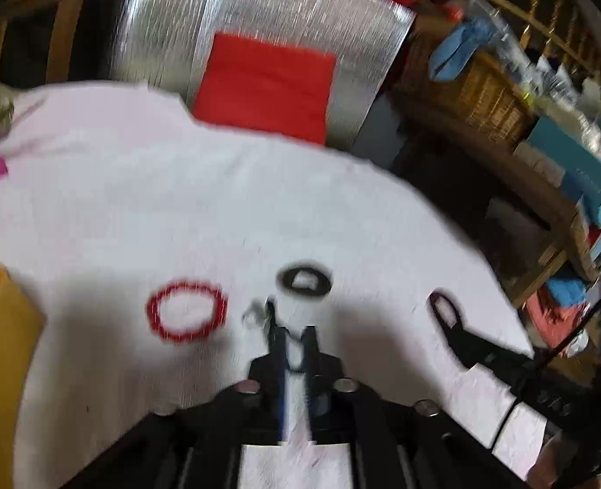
How distant is the surface at column 133, row 276 from the surface at column 456, row 133?
Roughly 0.774 meters.

Which is nearer in depth, the surface at column 446, row 202 or the surface at column 480, row 109?
The surface at column 480, row 109.

Looking at this photo, what's the depth of the surface at column 456, row 133?
Roughly 0.597 meters.

At what distance from the camera does the surface at column 133, row 276 appear?
Roughly 0.195 meters.

Is the surface at column 399, row 363 less than 0.1 meters away from where the picture was taken? Return a boolean.
False

Which is nearer to the camera, would you say: the surface at column 289, row 427 or the surface at column 360, row 213?
The surface at column 289, row 427.

